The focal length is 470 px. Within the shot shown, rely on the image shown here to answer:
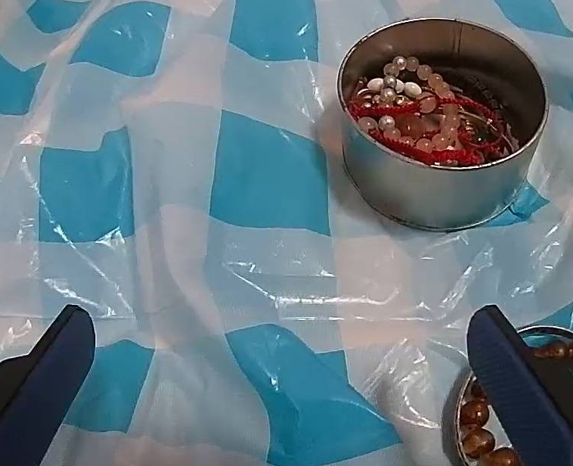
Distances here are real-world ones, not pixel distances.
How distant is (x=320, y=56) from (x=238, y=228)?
0.123m

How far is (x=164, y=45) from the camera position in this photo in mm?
253

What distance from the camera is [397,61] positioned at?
0.764ft

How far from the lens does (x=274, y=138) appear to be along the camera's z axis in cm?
22.1

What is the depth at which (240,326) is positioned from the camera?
0.540 feet

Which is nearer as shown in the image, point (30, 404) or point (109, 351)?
point (30, 404)

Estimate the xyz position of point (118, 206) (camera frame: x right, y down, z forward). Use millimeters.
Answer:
(-80, -11, 212)

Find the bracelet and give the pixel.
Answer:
[490, 433]

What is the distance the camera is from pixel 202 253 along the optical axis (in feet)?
0.602

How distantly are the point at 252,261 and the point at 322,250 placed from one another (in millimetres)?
31

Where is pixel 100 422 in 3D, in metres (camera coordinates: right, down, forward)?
(-0.066, 0.070, 0.150)

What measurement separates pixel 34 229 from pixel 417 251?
18.2cm

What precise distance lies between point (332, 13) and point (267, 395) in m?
0.224

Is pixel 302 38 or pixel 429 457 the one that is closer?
pixel 429 457

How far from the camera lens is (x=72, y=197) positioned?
0.694 feet

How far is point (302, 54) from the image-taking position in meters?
0.254

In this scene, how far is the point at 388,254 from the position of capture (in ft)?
0.660
